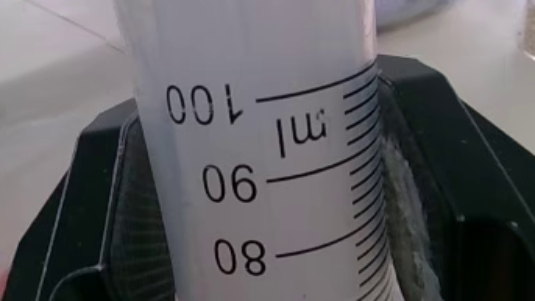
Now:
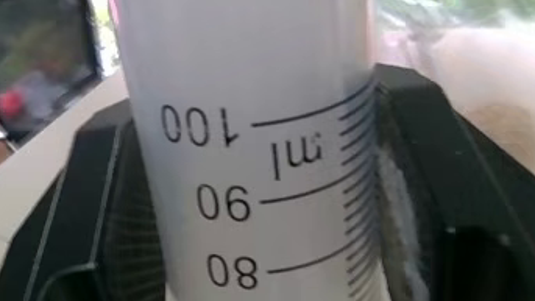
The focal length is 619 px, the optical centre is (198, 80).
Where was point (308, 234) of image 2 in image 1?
moved
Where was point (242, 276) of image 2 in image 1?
moved
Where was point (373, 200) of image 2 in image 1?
on the gripper
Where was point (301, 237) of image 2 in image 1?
moved
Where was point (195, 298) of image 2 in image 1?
moved
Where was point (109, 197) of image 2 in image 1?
on the gripper
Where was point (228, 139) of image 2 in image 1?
moved
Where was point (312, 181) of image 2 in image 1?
moved
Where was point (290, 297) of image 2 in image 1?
moved
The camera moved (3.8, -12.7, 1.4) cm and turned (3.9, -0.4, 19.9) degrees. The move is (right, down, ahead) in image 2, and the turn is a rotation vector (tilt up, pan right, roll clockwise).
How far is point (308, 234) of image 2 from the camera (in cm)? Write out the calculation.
Same point in image 1: it moved, so can't triangulate
Depth ≈ 7.7 cm
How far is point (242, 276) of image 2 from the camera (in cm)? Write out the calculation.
Same point in image 1: it moved, so can't triangulate
Depth ≈ 7.9 cm
